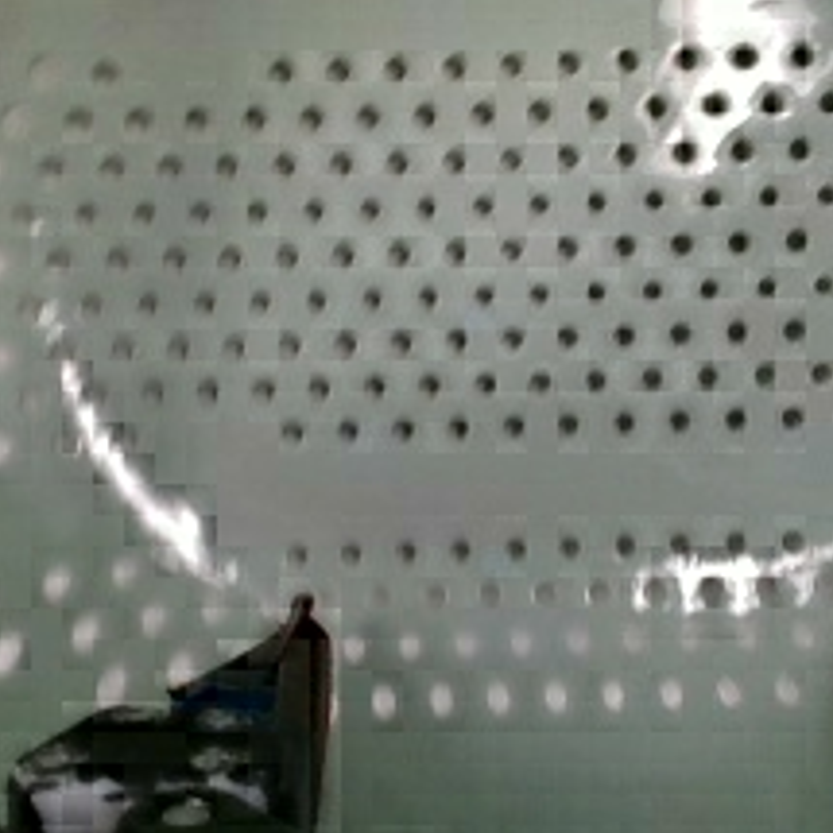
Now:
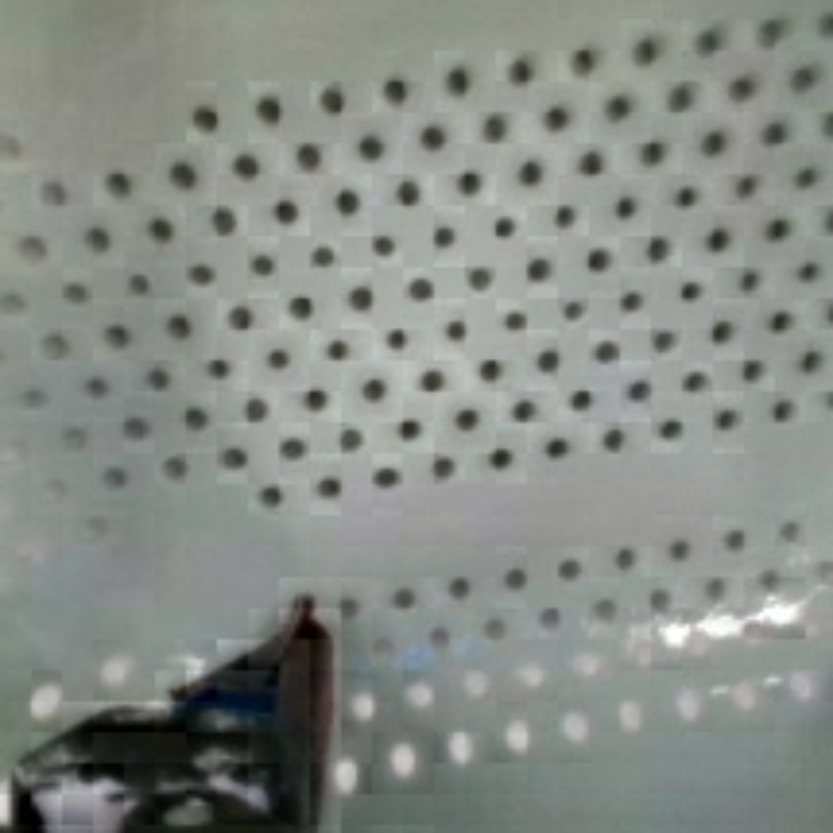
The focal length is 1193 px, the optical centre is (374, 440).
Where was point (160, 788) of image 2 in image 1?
on the gripper
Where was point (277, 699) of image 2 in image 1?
on the gripper
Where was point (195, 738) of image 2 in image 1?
on the gripper
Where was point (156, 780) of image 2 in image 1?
on the gripper
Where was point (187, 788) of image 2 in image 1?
on the gripper
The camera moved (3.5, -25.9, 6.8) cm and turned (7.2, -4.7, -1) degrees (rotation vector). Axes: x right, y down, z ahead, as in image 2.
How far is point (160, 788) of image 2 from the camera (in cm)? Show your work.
In image 1: it moves with the camera, so can't triangulate
Estimated depth ≈ 10.7 cm
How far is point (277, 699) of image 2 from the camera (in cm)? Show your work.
In image 1: it moves with the camera, so can't triangulate
Estimated depth ≈ 12.8 cm
